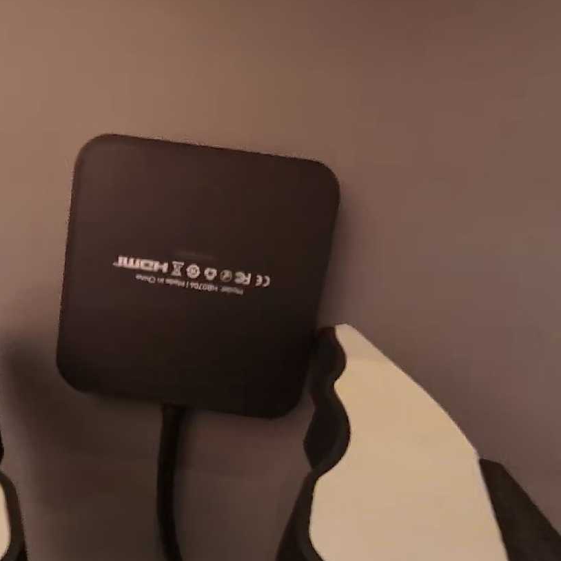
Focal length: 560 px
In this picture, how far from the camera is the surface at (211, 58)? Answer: about 14.1 cm
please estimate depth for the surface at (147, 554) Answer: about 14.4 cm
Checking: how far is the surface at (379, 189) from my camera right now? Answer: about 14.9 cm
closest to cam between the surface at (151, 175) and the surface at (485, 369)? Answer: the surface at (151, 175)
